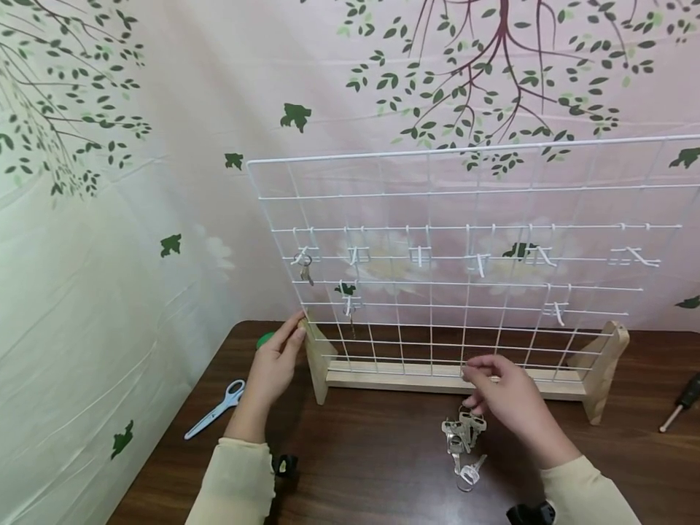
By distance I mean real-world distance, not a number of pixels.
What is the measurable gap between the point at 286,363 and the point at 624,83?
0.565 metres

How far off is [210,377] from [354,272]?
0.383 m

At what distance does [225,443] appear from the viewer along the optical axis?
43.7 centimetres

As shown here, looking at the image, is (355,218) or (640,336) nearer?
(355,218)

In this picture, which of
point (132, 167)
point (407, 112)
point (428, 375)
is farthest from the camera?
point (428, 375)

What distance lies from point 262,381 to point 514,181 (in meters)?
0.456

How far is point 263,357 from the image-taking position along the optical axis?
50.2cm

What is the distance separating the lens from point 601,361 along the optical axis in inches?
18.71

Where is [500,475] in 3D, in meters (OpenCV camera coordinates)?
(0.218, 0.342, 0.475)

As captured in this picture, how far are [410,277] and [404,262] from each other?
1.81 inches

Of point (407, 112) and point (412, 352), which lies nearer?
point (407, 112)

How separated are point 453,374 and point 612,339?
0.251 m

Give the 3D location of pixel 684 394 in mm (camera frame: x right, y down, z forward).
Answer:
(552, 241, 524)

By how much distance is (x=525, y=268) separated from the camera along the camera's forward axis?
1.804 feet

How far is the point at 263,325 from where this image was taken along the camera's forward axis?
879 millimetres

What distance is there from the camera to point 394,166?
1.498 feet

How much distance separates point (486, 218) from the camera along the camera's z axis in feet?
1.593

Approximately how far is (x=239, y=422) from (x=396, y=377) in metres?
0.279

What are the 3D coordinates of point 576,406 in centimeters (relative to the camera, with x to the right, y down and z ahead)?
(37.9, 26.6, 54.0)

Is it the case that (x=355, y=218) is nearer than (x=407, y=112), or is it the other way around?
(x=407, y=112)

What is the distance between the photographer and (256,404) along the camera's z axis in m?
0.460

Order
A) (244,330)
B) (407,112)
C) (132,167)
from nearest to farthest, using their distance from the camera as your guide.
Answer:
(407,112) → (132,167) → (244,330)

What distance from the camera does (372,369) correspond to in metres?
0.618
